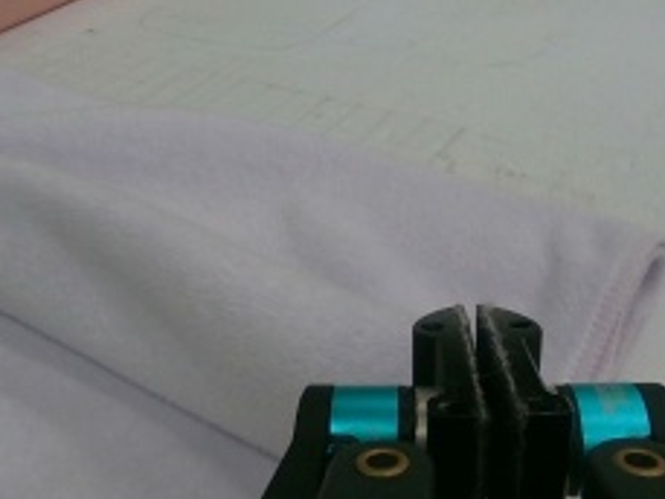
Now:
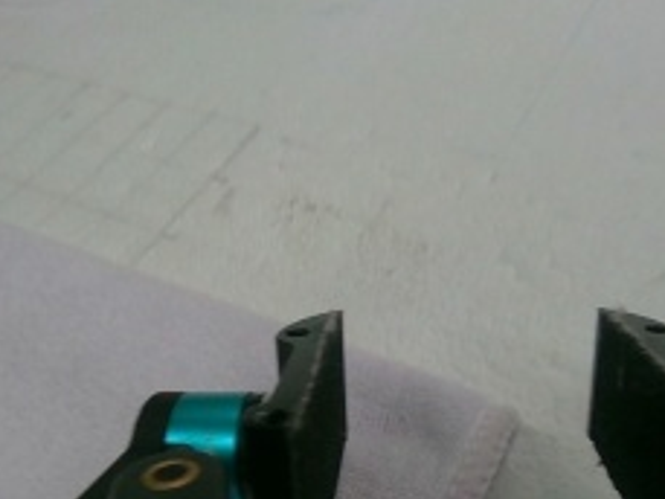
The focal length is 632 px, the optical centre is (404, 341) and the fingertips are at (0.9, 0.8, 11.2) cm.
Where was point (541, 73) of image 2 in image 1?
[657, 107]
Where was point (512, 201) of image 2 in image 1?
[647, 176]
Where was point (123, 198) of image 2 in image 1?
[373, 164]
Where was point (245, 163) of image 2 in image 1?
[458, 148]
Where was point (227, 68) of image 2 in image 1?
[432, 94]
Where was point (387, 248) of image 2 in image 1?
[568, 196]
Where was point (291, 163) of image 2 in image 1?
[492, 150]
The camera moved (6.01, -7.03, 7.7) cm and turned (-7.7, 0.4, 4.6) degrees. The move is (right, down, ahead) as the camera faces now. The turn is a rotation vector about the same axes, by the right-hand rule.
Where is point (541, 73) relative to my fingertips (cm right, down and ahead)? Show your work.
Match in image 1: (657, 107)
Lens distortion: small
Corrected for the turn = (657, 107) rotated by (7.7, -0.4, -4.6) degrees = (644, -16)
Disparity in x = 644 - 541 = 103 px
Pixels from centre = 644 - 404 = 240 px
Depth = (focal length × move right - pixels from centre × move ahead) / disparity = (632 × 6.01 - 240 × 7.7) / 103 = (3798.32 - 1848) / 103 = 1950.32 / 103 = 18.9 cm
Right of the camera = (x - centre x) × depth / focal length = (541 - 404) × 18.9 / 632 = 4.1 cm
Down from the camera = (y - centre y) × depth / focal length = (73 - 341) × 18.9 / 632 = -8.0 cm
From the fingertips = (right, down, depth) - fingertips = (4.1, -8.0, 18.9) - (0.9, 0.8, 11.2) = (3.2, -8.8, 7.7) cm
Between the fingers? no
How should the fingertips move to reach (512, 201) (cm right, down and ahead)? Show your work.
Match in image 1: (647, 176)
Lens distortion: small
Corrected for the turn = (647, 176) rotated by (7.7, -0.4, -4.6) degrees = (635, 62)
Disparity in y = 62 - 201 = -139 px
Pixels from centre = 62 - 341 = -279 px
Depth = (focal length × move down - pixels from centre × move ahead) / disparity = (632 × (-7.03) - (-279) × 7.7) / (-139) = (-4442.96 - (-2148.3)) / (-139) = -2294.66 / (-139) = 16.5 cm
Right of the camera = (x - centre x) × depth / focal length = (512 - 404) × 16.5 / 632 = 2.8 cm
Down from the camera = (y - centre y) × depth / focal length = (201 - 341) × 16.5 / 632 = -3.7 cm
From the fingertips = (right, down, depth) - fingertips = (2.8, -3.7, 16.5) - (0.9, 0.8, 11.2) = (1.9, -4.5, 5.3) cm
Between the fingers? no
